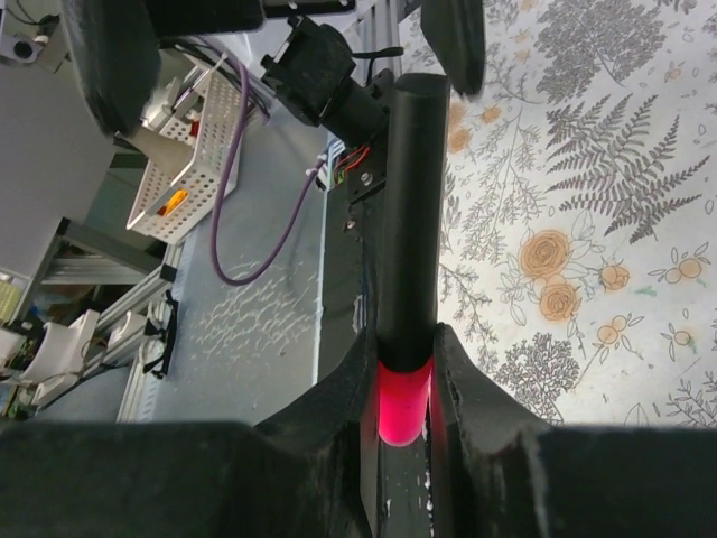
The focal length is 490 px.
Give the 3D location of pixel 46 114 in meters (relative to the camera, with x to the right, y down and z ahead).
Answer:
(-1.362, -0.677, 2.274)

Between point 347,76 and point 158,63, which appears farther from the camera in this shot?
point 347,76

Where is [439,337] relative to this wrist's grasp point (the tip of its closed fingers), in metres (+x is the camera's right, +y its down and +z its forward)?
(0.006, -0.002, -0.024)

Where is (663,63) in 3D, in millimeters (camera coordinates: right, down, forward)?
(226, -153, 336)

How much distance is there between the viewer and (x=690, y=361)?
24.4 cm

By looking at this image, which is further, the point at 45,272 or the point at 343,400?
the point at 45,272

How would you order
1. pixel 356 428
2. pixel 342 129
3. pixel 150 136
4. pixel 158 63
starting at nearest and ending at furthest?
1. pixel 356 428
2. pixel 158 63
3. pixel 342 129
4. pixel 150 136

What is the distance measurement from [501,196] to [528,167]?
32 millimetres

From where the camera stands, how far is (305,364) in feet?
1.597

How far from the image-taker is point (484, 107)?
46.4 centimetres

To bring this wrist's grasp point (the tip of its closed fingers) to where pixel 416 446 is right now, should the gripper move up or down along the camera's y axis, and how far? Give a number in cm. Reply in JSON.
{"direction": "down", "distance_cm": 11.0}

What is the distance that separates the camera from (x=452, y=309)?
1.258ft

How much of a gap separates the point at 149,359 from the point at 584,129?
0.656m

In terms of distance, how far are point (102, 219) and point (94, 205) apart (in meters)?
0.069

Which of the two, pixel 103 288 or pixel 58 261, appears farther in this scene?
pixel 103 288

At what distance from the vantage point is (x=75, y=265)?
2.382 metres

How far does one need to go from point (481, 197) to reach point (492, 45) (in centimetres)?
19.6

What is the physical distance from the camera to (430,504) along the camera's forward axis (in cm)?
32.2

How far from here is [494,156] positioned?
0.424 m

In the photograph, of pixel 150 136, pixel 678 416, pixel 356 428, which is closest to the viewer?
pixel 356 428

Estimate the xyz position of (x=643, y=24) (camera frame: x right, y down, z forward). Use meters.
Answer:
(0.228, -0.196, 0.364)

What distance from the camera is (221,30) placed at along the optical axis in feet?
0.615

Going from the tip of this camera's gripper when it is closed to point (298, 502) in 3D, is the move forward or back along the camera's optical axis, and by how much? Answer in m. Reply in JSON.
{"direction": "back", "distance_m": 0.100}

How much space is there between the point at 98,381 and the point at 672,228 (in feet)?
3.011

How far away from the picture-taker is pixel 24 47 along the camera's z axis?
32.57 inches

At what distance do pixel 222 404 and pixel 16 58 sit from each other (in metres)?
0.675

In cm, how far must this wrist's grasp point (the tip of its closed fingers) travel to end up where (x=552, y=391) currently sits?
19.0
